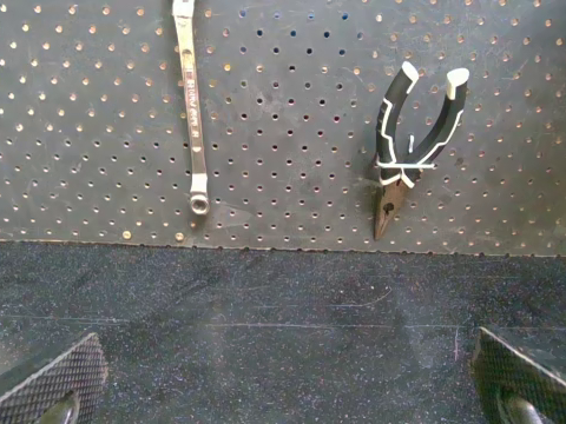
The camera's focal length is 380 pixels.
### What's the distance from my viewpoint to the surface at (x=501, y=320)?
307 millimetres

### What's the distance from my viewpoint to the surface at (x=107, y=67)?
303 millimetres

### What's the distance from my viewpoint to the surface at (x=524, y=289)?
341 millimetres

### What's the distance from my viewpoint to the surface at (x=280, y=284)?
337 millimetres

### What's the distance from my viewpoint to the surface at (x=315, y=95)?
314 millimetres

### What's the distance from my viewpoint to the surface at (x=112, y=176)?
346 millimetres

